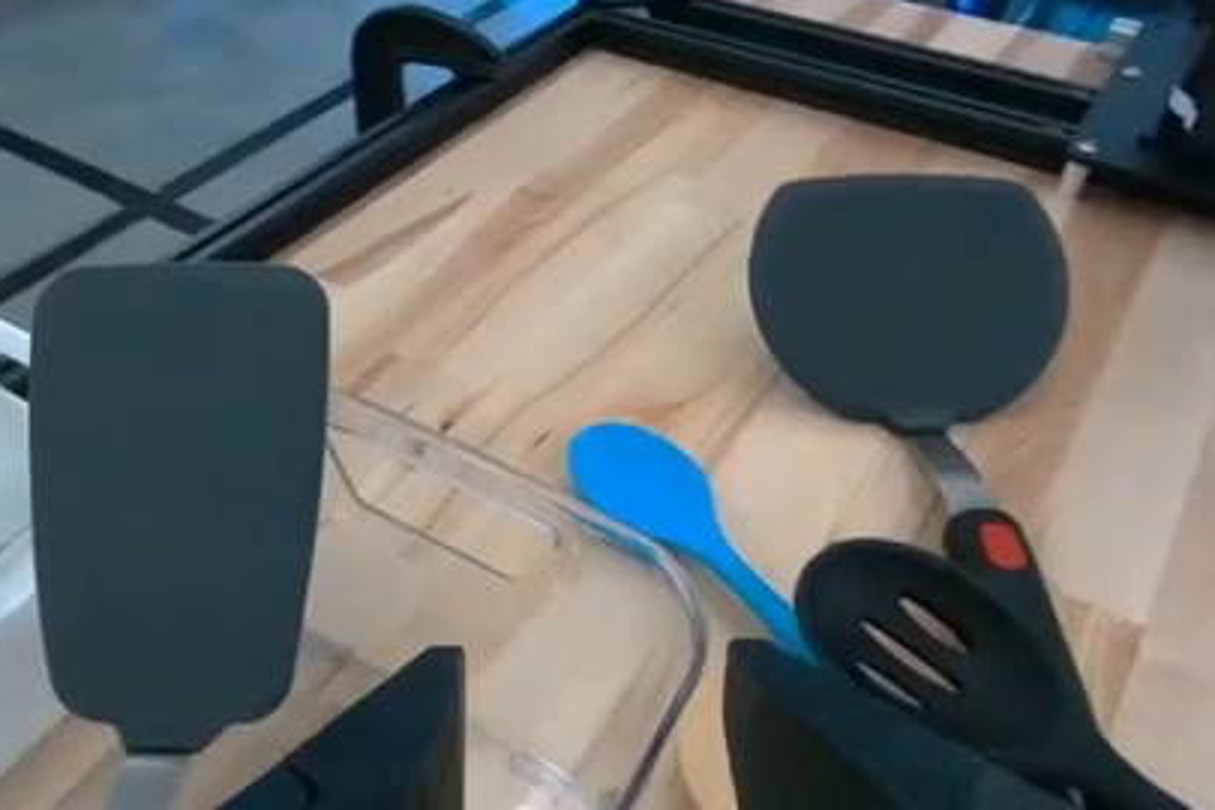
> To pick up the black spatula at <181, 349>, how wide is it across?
~6.9 cm
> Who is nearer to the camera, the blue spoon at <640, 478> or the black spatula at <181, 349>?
the black spatula
